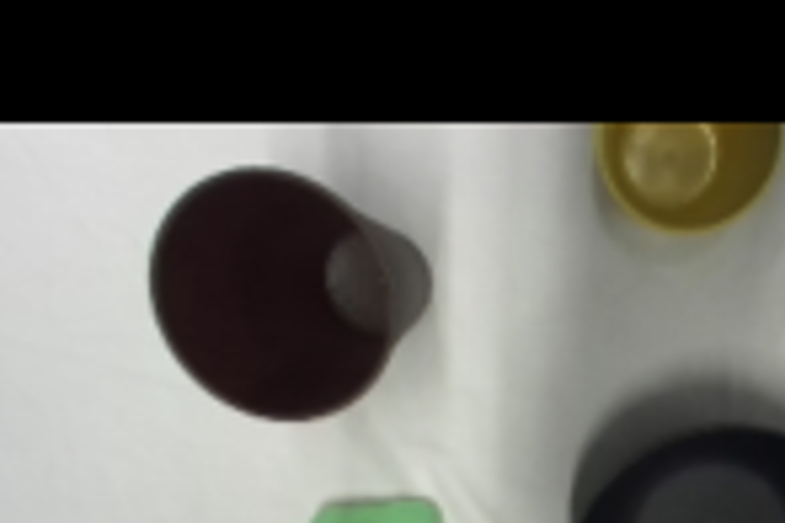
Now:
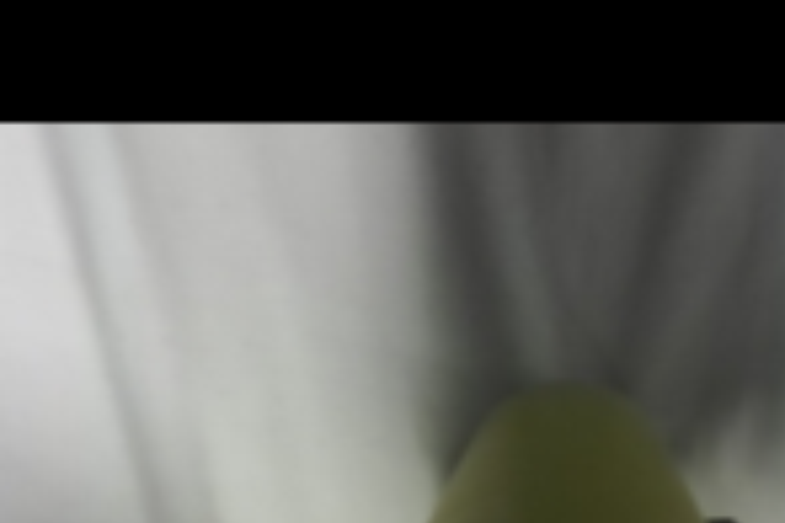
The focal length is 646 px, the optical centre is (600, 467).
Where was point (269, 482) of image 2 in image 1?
[488, 158]
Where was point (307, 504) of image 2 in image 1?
[505, 175]
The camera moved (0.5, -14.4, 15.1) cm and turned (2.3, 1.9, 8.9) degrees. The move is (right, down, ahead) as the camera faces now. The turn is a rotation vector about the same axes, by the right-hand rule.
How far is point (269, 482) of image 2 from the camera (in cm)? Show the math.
Same point in image 1: (488, 158)
Lens distortion: small
Corrected for the turn = (488, 158) rotated by (-2.3, -1.9, -8.9) degrees = (424, 209)
Disparity in y = 209 - 482 = -273 px
Pixels from centre = 209 - 467 = -258 px
Depth = (focal length × move down - pixels from centre × move ahead) / disparity = (646 × (-14.4) - (-258) × 15.1) / (-273) = (-9302.4 - (-3895.8)) / (-273) = -5406.6 / (-273) = 19.8 cm
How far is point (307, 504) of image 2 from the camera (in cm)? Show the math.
Same point in image 1: (505, 175)
Lens distortion: small
Corrected for the turn = (505, 175) rotated by (-2.3, -1.9, -8.9) degrees = (443, 223)
Disparity in y = 223 - 504 = -281 px
Pixels from centre = 223 - 467 = -244 px
Depth = (focal length × move down - pixels from centre × move ahead) / disparity = (646 × (-14.4) - (-244) × 15.1) / (-281) = (-9302.4 - (-3684.4)) / (-281) = -5618 / (-281) = 20.0 cm
